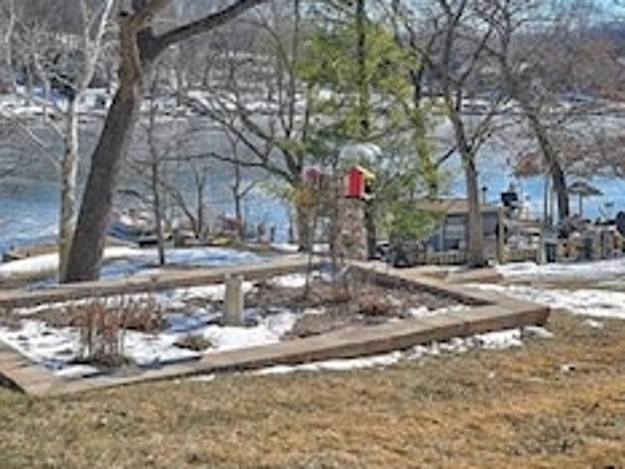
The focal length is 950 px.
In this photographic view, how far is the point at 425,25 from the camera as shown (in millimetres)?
20335

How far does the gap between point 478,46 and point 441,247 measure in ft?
21.0

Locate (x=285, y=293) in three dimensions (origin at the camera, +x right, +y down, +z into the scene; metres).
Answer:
(-0.26, 0.51, 8.57)

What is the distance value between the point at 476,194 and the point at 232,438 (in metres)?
16.9

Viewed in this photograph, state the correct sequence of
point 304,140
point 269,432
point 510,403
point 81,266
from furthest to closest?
point 304,140
point 81,266
point 510,403
point 269,432

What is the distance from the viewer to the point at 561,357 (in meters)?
7.04

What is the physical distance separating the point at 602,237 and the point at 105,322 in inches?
752

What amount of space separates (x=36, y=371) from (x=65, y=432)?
1207 millimetres

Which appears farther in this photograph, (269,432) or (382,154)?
(382,154)

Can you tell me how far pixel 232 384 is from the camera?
582 cm

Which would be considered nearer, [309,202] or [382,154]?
[309,202]

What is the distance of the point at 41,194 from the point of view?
1242 inches

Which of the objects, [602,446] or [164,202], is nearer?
[602,446]

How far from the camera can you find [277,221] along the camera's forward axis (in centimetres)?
3219

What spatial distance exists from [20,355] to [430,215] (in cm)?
915

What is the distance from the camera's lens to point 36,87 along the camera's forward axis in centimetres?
2100

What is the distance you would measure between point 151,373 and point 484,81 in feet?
62.7

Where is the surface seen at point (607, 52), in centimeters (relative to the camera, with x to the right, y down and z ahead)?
(834, -529, 2790)

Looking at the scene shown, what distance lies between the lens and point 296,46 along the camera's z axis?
17.4 m

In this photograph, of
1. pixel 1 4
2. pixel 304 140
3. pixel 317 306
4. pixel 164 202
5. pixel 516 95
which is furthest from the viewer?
pixel 164 202

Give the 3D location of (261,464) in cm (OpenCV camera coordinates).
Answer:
(-24, 99, 429)

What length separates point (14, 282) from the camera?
1700 cm

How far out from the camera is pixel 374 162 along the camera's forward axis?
13001 millimetres
